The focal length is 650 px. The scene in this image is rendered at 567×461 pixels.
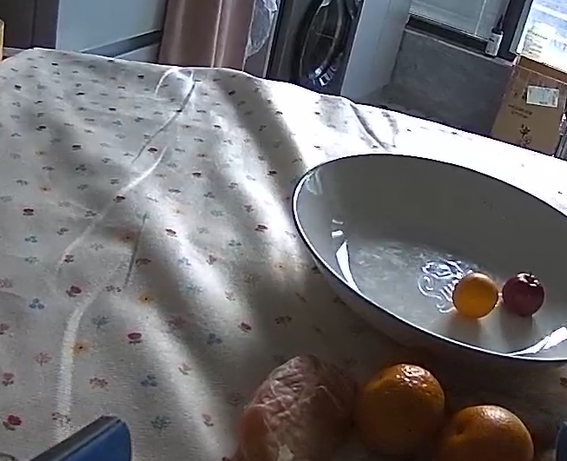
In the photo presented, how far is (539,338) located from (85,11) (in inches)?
38.28

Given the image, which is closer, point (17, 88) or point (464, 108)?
point (17, 88)

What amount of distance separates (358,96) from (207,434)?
246.1 cm

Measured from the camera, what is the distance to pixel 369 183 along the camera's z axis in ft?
1.362

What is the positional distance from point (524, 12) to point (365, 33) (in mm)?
824

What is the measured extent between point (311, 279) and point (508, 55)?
2707 mm

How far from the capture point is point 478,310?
0.340 meters

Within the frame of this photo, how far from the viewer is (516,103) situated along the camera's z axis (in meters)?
2.441

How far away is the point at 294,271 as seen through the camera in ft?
1.167

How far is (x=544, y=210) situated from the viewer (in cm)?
41.7

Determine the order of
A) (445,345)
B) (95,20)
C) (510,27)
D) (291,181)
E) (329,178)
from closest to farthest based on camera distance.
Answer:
(445,345) → (329,178) → (291,181) → (95,20) → (510,27)

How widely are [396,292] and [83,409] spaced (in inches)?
7.23

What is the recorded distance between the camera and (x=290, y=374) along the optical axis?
0.259 m

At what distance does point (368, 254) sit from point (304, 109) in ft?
0.798

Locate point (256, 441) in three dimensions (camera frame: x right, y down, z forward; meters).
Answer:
(-0.011, 0.079, 0.233)

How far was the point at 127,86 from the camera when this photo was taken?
0.562 meters

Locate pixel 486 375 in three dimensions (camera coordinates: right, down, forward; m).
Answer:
(0.096, 0.069, 0.292)

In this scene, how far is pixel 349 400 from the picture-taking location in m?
0.266

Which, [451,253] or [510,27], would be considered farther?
[510,27]

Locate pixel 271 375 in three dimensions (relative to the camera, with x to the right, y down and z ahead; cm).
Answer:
(-0.5, 6.0, 26.2)

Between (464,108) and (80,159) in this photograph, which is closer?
(80,159)

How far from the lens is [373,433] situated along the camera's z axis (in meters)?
0.246

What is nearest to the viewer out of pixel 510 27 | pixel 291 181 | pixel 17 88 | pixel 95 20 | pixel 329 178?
pixel 329 178
